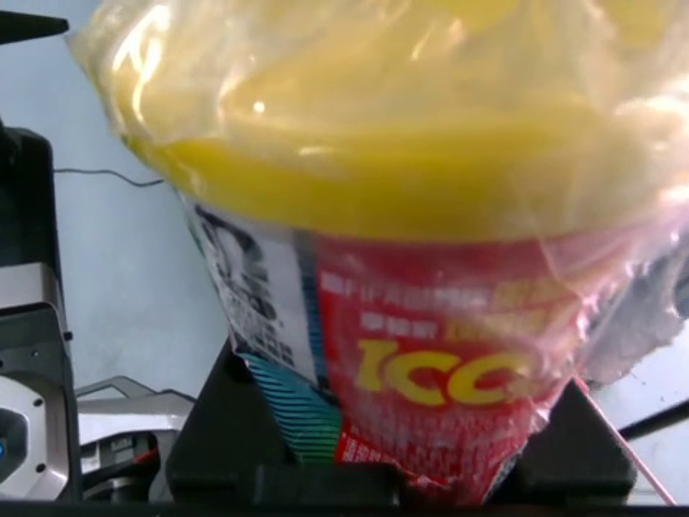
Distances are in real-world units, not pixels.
Prompt: Let me check the distance from pixel column 129, row 310 to pixel column 3, row 234. No need to be exact.
Response: 0.8 m.

Prompt: Judge whether pixel column 653, row 448 lies more than 0.6 m away from the camera.
Response: Yes.

Prompt: Can you measure pixel column 10, row 98 to pixel column 86, row 187? No need to be exact.
Response: 0.5 m.

Prompt: Say the depth of pixel column 3, row 234. No need to be exact.
Response: 0.5 m.

